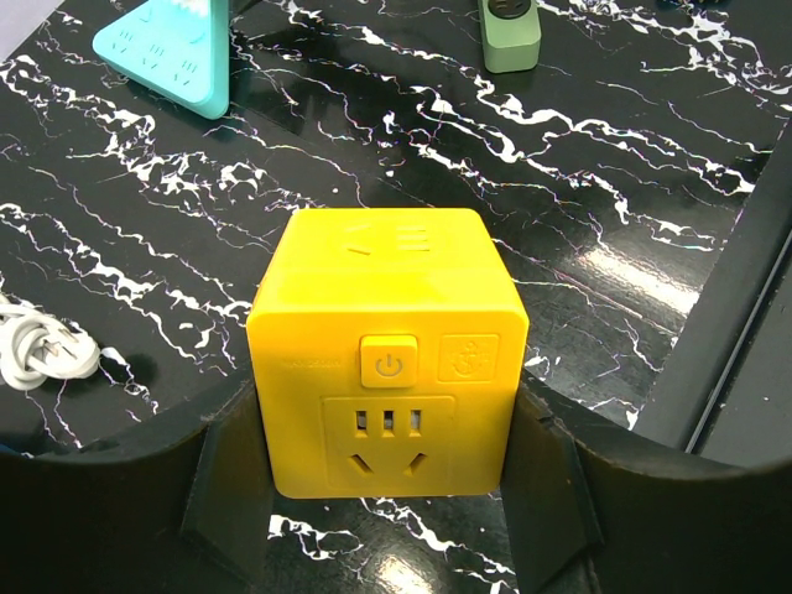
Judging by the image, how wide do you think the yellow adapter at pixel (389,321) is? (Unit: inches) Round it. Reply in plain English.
Edge to edge, the yellow adapter at pixel (389,321) spans 2 in.

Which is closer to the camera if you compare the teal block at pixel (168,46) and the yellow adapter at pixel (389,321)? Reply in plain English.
Of the teal block at pixel (168,46) and the yellow adapter at pixel (389,321), the lower depth value goes to the yellow adapter.

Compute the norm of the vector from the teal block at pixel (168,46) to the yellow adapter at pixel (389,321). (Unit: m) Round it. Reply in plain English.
The yellow adapter at pixel (389,321) lies at a distance from the teal block at pixel (168,46) of about 0.46 m.

